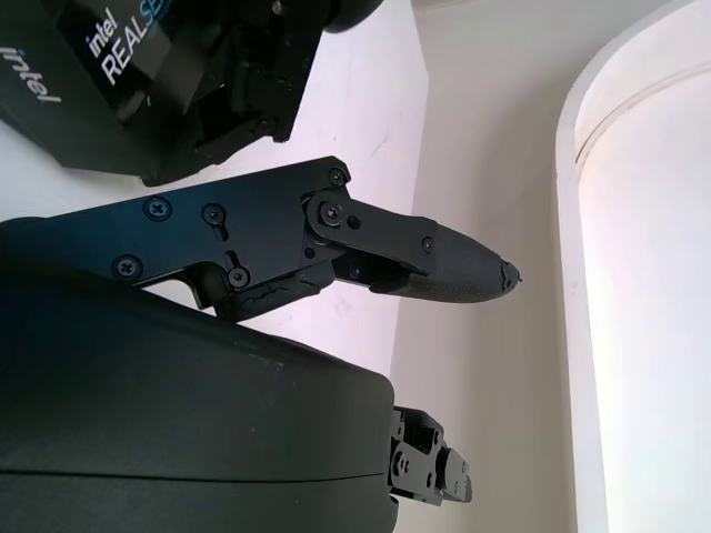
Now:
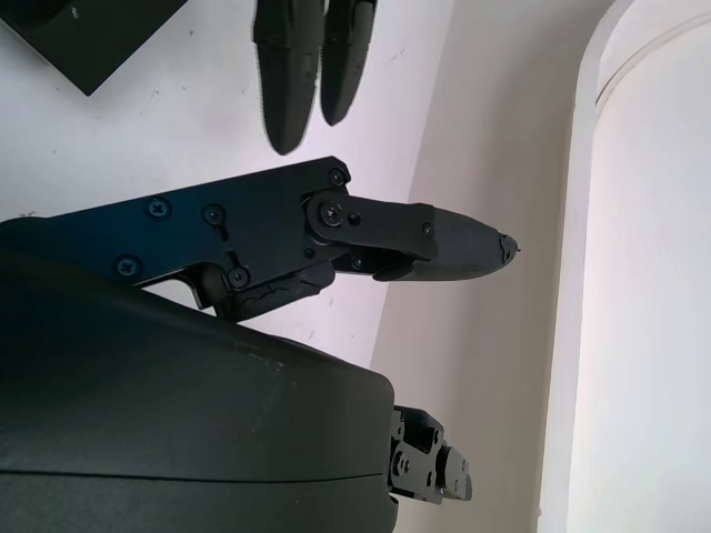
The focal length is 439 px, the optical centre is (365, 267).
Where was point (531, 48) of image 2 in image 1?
[506, 120]
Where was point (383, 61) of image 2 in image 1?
[370, 150]
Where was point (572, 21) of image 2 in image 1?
[541, 94]
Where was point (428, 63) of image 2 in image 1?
[410, 144]
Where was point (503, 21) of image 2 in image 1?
[476, 99]
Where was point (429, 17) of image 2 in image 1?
[407, 102]
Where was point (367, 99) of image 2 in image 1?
[357, 188]
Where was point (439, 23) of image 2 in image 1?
[416, 106]
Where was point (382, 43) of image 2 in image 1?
[367, 134]
